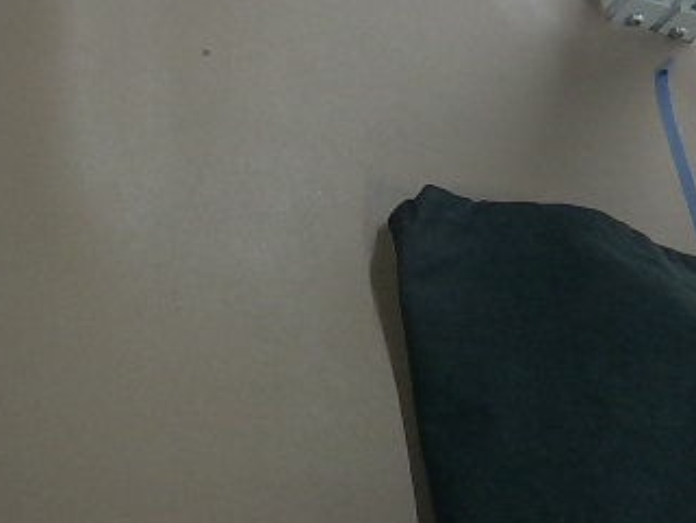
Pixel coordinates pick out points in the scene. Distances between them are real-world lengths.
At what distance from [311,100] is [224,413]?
16.7 centimetres

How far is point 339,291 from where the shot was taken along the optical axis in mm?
430

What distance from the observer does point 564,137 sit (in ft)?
1.783

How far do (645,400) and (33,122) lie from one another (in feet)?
0.938

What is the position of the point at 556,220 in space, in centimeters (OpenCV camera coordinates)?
(9.4, -1.9, 47.5)

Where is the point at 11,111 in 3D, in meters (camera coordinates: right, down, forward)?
(-0.136, -0.061, 0.396)

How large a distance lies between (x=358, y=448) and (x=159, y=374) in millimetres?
84

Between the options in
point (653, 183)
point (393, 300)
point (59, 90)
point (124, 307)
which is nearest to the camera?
point (124, 307)

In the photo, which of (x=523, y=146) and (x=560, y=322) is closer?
(x=560, y=322)

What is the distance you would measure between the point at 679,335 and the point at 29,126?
0.987 feet

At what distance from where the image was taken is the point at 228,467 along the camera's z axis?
0.369 m

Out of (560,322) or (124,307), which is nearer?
(124,307)

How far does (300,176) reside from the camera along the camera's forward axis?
450 millimetres

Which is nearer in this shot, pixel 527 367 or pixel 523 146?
pixel 527 367

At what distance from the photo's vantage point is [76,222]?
386 mm

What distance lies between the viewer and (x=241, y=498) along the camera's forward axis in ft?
1.198

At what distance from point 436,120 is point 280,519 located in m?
0.225

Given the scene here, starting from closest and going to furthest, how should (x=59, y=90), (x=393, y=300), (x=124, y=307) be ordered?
(x=124, y=307)
(x=59, y=90)
(x=393, y=300)

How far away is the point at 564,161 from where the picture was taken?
536 millimetres

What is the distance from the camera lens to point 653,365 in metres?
0.466

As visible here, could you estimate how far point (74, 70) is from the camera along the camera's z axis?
419mm

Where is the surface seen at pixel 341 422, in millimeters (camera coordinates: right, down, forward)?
(-3, 63, 401)

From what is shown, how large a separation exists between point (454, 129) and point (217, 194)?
14.2 centimetres
